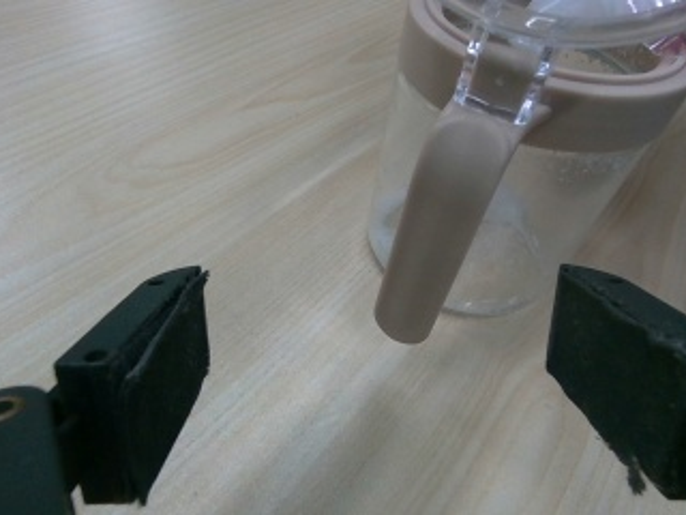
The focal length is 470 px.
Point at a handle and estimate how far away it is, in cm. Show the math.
Pixel: (474, 140)
Opposite edges: (409, 190), (478, 227)
Size in pixels = √((478 − 409)² + (227 − 190)²) = 78 px
True size ≈ 1.7 cm
Distance = focal length × true size ÷ size in pixels = 470 × 1.7 ÷ 78 = 10.2 cm
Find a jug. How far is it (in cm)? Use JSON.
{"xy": [564, 97], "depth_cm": 10.4}
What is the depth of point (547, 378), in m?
0.160
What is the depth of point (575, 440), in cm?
14.6
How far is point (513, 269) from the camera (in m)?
0.154
